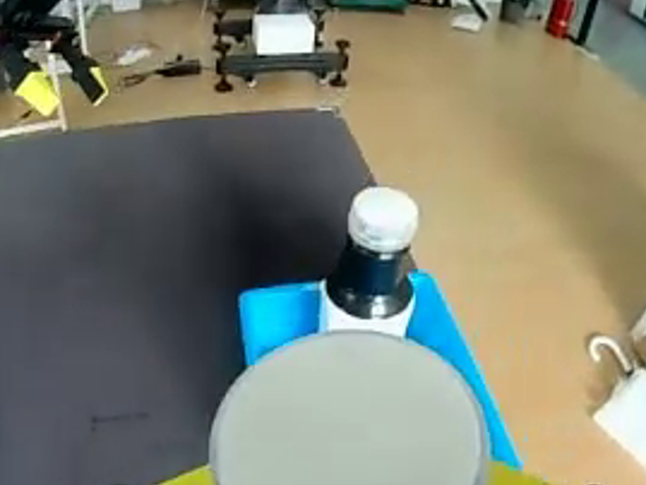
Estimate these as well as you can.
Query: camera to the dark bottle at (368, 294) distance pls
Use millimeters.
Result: 321 mm
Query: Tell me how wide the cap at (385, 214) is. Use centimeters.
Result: 3.9 cm
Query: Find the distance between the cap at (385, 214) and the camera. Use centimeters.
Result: 29.3 cm
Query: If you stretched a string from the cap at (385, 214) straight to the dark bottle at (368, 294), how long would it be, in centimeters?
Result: 5.6 cm
